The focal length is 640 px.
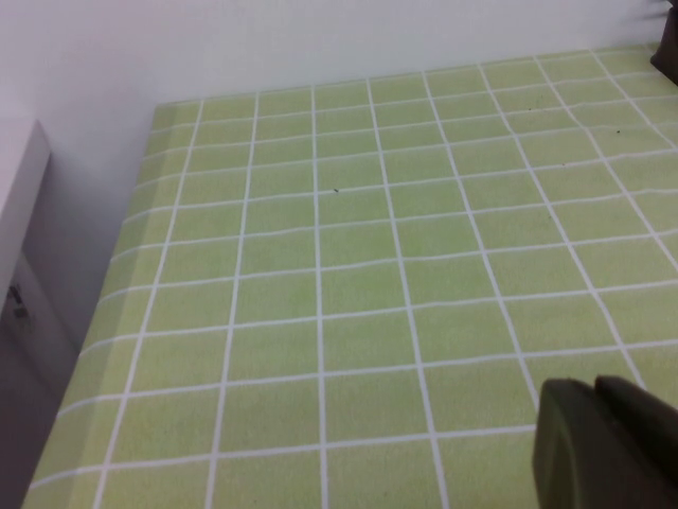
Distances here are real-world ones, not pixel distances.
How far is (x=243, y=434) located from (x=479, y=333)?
0.129 meters

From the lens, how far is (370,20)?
20.23 inches

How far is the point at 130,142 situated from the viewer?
22.10 inches

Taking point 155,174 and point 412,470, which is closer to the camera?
point 412,470

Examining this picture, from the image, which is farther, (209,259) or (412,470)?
(209,259)

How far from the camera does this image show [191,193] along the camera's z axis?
459mm

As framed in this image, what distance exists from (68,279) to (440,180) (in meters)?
0.406

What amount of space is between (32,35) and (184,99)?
0.397 ft

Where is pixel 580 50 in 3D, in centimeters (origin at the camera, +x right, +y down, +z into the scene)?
(20.9, -18.2, 55.2)

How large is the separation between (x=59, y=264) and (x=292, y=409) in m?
0.423

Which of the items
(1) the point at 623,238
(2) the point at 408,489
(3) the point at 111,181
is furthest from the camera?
(3) the point at 111,181

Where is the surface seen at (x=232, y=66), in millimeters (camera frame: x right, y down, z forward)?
(-84, -162, 527)

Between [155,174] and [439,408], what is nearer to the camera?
[439,408]

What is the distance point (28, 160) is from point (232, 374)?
29.3cm

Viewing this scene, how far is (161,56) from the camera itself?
515mm

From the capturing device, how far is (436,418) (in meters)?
0.293

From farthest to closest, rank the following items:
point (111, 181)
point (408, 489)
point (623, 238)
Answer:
point (111, 181) → point (623, 238) → point (408, 489)

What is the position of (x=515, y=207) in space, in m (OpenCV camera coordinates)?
(0.115, -0.036, 0.411)

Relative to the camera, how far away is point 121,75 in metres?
0.521

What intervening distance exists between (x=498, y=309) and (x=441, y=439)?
0.294ft

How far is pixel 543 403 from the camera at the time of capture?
0.355ft

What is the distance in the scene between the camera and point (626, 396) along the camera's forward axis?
3.99 inches

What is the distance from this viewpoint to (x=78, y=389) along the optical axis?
327 millimetres
